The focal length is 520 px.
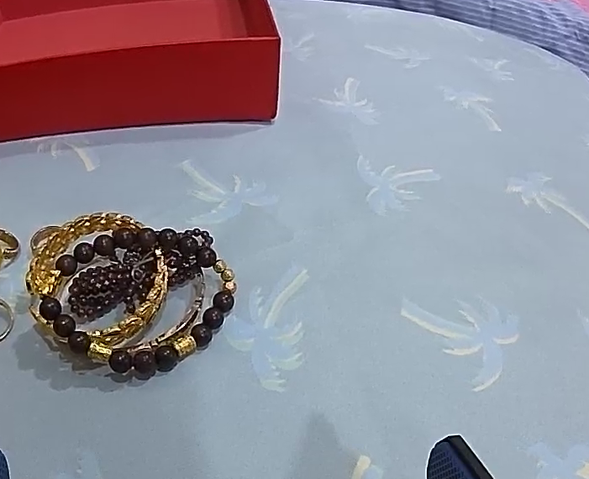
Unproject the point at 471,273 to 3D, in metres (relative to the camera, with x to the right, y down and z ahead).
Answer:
(0.078, 0.013, 0.219)

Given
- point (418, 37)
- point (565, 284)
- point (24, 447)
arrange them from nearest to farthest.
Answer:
point (24, 447)
point (565, 284)
point (418, 37)

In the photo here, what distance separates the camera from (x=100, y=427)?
6.12 inches

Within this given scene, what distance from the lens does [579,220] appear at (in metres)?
0.256

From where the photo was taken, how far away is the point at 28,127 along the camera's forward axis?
0.262 m

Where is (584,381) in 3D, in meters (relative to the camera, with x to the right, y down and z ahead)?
(0.120, 0.053, 0.184)

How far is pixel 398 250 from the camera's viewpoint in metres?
0.226

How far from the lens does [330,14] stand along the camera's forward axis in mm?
431

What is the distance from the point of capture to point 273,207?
9.39 inches

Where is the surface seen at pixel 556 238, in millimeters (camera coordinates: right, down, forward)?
(134, -4, 243)

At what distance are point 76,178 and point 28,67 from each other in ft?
0.221

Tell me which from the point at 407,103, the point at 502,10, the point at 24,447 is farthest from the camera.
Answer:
the point at 502,10

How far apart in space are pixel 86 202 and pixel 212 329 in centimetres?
9.7

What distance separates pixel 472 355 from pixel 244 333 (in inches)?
3.47

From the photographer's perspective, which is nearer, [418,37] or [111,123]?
[111,123]

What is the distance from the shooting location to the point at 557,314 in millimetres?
208

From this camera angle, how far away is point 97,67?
24.6 cm

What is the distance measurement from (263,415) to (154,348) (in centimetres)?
4.5

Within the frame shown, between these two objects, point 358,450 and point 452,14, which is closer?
point 358,450

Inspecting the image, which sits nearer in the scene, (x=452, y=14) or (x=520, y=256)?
(x=520, y=256)

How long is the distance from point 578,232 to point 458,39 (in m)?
0.240

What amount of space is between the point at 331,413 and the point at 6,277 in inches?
5.70

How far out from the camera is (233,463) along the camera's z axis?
0.152 metres
